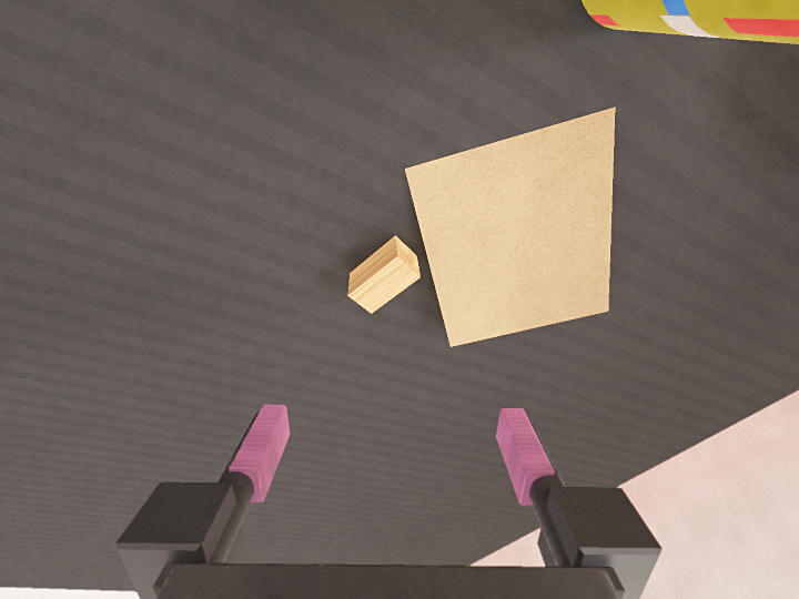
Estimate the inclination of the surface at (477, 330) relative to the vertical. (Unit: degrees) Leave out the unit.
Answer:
81
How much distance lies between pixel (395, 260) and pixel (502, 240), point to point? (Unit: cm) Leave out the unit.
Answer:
7
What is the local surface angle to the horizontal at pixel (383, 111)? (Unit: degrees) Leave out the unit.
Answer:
0
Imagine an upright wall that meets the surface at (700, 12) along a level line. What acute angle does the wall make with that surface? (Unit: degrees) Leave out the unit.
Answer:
0
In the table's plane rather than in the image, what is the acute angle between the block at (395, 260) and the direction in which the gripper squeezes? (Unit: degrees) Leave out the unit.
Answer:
43
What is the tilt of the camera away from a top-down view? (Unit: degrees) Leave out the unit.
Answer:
40
